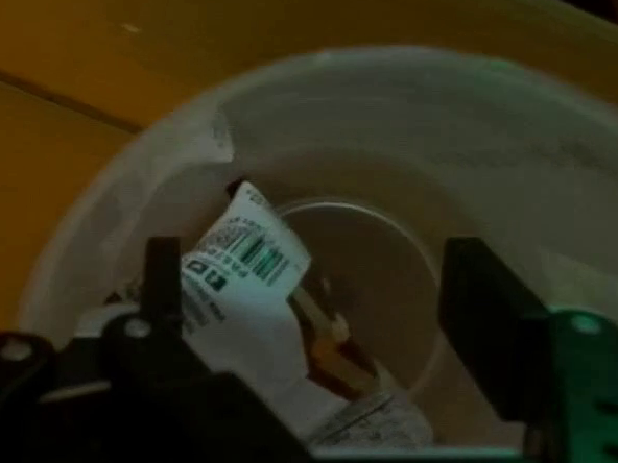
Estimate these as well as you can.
> What's the camera depth reading for the white crumpled packet located at column 250, row 323?
A: 10.8 cm
B: 17.1 cm
C: 26.9 cm
D: 6.9 cm
B
> how far away is the point at column 413, row 27 from the camera in this shot
A: 23.9 cm
B: 16.2 cm
C: 35.3 cm
A
> Give the 3D distance separating the white crumpled packet located at column 250, row 323 and the point at column 508, row 5.
A: 7.1 cm
B: 13.6 cm
C: 3.7 cm
B
> In this image, which is closer: the point at column 508, row 5 or the point at column 282, row 446?
A: the point at column 282, row 446
B: the point at column 508, row 5
A
> Give me the range from the camera to the point at column 138, row 105.
A: 11.0 cm
B: 15.8 cm
C: 22.7 cm
C
> Distance of the point at column 21, row 216 from the lens?
A: 15.1 cm
B: 22.7 cm
C: 34.1 cm
B
> Depth of the point at column 92, row 73 from the viewer?
A: 12.4 cm
B: 22.3 cm
B
> What's the z-distance of the point at column 183, row 372 from the camera?
A: 5.6 cm
B: 10.7 cm
C: 2.9 cm
B
